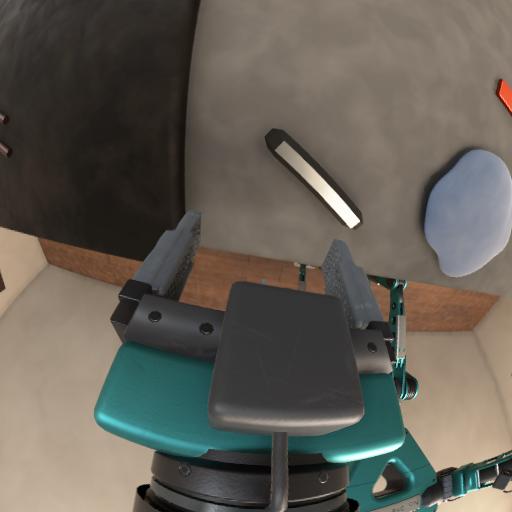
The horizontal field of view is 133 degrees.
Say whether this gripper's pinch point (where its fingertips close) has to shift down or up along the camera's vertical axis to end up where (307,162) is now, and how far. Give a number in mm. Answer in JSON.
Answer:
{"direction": "up", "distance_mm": 71}

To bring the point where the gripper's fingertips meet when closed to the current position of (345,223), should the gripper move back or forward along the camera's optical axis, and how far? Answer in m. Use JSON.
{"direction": "forward", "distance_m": 0.047}

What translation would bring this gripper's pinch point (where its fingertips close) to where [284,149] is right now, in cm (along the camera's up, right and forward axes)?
(8.1, 1.8, 1.7)

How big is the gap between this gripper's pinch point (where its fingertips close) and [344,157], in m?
0.13

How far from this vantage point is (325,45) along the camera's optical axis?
0.433ft

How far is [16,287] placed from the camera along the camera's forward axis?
1099 millimetres

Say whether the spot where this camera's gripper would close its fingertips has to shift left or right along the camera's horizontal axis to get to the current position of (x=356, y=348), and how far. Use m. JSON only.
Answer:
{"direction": "right", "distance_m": 0.029}

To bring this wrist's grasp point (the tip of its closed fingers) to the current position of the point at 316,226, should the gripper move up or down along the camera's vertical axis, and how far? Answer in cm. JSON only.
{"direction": "up", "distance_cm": 2.3}

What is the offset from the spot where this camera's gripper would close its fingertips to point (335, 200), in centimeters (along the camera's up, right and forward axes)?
(4.1, 6.7, 3.4)

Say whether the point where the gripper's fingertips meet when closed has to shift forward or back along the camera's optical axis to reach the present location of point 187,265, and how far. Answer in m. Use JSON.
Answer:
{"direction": "back", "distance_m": 0.025}

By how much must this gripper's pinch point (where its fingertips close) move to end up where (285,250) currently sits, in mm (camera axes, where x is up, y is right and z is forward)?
(-4, 30, 114)

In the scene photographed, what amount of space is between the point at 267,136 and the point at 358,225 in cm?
12.9

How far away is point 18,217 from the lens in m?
0.26

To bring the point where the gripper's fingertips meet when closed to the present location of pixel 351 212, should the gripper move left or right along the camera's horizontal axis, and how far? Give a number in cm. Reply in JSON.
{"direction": "right", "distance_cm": 8.5}

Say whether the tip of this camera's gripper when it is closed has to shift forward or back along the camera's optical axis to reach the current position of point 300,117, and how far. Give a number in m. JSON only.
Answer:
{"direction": "forward", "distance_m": 0.023}

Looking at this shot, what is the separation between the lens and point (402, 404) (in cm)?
94.4

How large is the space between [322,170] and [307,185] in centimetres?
2.0

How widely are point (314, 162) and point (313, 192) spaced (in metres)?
0.03

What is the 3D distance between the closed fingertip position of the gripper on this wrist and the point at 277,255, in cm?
12.2

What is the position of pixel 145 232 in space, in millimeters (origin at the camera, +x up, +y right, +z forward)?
(29, -135, 245)
